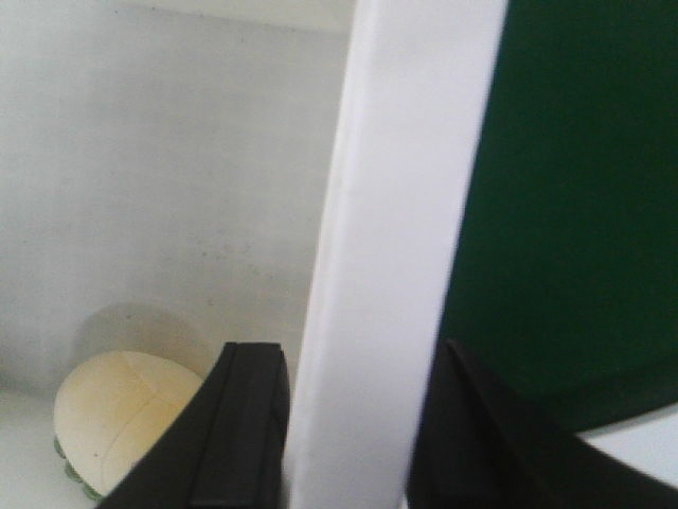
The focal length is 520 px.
Q: Estimate depth: the point at (538, 228).
A: Around 39.3cm.
Q: Estimate the camera's range to the point at (281, 404).
A: It's roughly 9.4cm from the lens.
Q: Of the point at (583, 179) and the point at (391, 50), which one is farther from the camera?
A: The point at (583, 179) lies farther out.
Q: Tell me how far into the scene the point at (449, 34) sits, measured from the camera.
A: It's about 7.4cm away.
Q: How far are the point at (449, 34) and the point at (583, 179) from each other?
A: roughly 36.0cm
Q: Need depth of the point at (447, 164) from the camera.
A: Maybe 7.6cm.
Q: Work out how far the point at (552, 267) is from the camera's viewpoint.
A: Looks like 38.8cm.
Q: Give the 3D distance separating the point at (447, 164) and the point at (538, 228).
A: Looks like 34.4cm.
